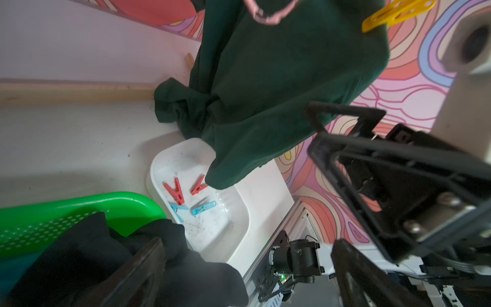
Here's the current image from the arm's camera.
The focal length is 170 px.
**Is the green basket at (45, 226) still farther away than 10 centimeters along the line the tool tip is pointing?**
Nope

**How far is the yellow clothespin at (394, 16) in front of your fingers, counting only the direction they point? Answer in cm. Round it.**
16 centimeters

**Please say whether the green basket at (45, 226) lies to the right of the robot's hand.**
Nope

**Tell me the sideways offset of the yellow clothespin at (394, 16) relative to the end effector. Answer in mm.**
Right by 155 millimeters

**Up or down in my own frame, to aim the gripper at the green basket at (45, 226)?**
Down

